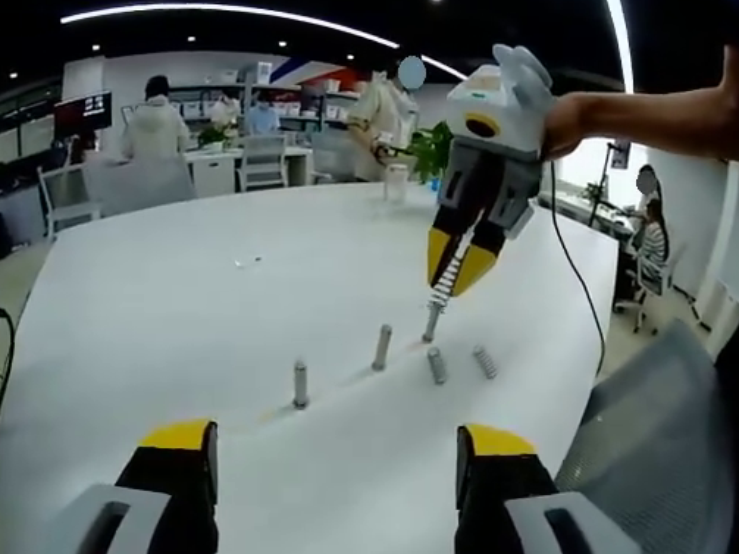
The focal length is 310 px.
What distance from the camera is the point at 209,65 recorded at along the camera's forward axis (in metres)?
4.067

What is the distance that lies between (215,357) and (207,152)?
344.6 centimetres

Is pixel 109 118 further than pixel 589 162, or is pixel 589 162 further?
pixel 589 162

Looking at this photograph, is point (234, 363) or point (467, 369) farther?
point (467, 369)

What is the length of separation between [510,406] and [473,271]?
0.192m

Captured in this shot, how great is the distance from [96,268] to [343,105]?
18.984 ft

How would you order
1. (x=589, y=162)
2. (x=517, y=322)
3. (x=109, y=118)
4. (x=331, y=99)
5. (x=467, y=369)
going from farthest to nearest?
1. (x=331, y=99)
2. (x=589, y=162)
3. (x=109, y=118)
4. (x=517, y=322)
5. (x=467, y=369)

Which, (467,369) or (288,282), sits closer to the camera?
(467,369)

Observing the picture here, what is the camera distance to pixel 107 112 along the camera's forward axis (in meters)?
1.830

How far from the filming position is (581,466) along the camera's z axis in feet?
0.852

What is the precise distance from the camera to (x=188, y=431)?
0.082m

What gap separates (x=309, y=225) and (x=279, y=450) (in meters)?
0.627

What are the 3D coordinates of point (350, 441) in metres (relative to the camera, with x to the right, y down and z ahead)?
(-0.015, 0.151, 0.257)

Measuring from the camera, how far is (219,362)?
0.320m

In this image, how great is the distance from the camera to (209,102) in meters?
4.236

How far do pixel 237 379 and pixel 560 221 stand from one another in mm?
1748

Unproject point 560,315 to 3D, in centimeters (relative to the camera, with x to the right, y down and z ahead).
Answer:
(37.6, 7.1, 52.2)

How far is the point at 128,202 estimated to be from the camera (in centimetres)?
91.9

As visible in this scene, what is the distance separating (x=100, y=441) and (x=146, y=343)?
16.0 centimetres

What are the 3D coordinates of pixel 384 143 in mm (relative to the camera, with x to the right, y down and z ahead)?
(89, -725, 1576)

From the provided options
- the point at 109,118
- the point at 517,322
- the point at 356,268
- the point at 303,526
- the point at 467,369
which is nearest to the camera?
the point at 303,526

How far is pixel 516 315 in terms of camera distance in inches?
19.78

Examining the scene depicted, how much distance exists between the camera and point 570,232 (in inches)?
49.62
